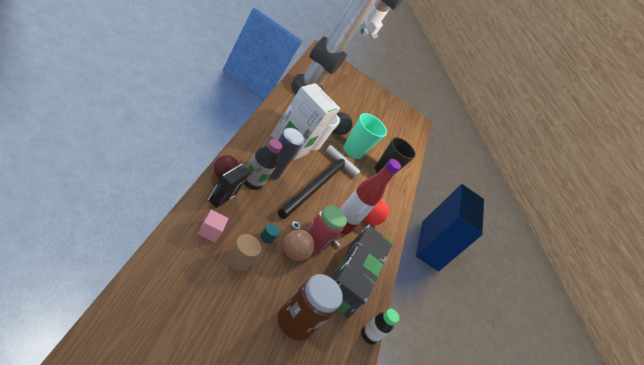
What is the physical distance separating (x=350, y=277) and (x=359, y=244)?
0.344 ft

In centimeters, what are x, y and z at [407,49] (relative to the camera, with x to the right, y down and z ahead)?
(72.9, -113.1, 444.3)

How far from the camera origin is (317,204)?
129.8 centimetres

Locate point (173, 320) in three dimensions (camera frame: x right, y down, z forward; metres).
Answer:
(-0.258, 0.240, 0.905)

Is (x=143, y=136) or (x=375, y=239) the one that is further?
(x=143, y=136)

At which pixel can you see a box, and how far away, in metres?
(228, 185), 1.075 metres

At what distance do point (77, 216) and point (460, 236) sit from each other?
1.686 m

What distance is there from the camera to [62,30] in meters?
2.435

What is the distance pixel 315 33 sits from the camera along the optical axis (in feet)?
12.308

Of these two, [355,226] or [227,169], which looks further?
[355,226]

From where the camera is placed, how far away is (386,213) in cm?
131.7

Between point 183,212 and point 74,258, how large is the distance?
88.5cm

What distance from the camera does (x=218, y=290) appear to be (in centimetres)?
98.9

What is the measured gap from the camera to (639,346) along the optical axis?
2.774 meters

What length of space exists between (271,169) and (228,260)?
24.2 cm

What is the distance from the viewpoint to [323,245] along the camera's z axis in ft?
3.822

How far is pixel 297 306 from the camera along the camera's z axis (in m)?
0.956

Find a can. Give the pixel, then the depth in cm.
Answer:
(287,150), 120.1 cm

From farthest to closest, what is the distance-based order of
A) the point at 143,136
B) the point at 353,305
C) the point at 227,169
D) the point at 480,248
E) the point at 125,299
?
the point at 480,248 → the point at 143,136 → the point at 227,169 → the point at 353,305 → the point at 125,299
